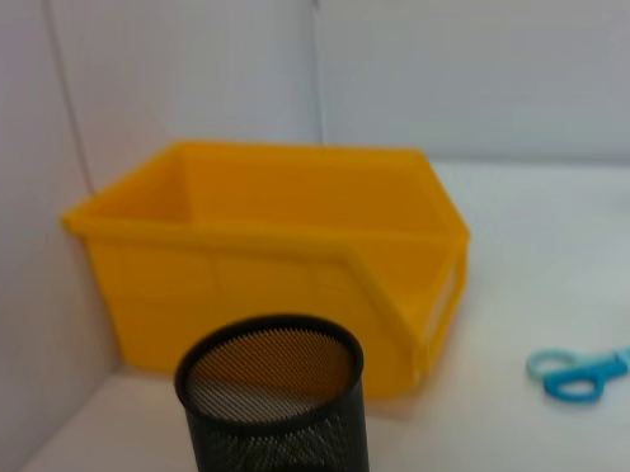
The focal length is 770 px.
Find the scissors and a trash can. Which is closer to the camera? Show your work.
Scissors: pixel (572, 368), depth ≈ 47.2 cm
Trash can: pixel (269, 387), depth ≈ 38.7 cm
Depths: 38.7 < 47.2
Closer: trash can
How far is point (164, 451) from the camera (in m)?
0.452
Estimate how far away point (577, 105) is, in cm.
76.0
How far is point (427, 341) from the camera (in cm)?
43.9
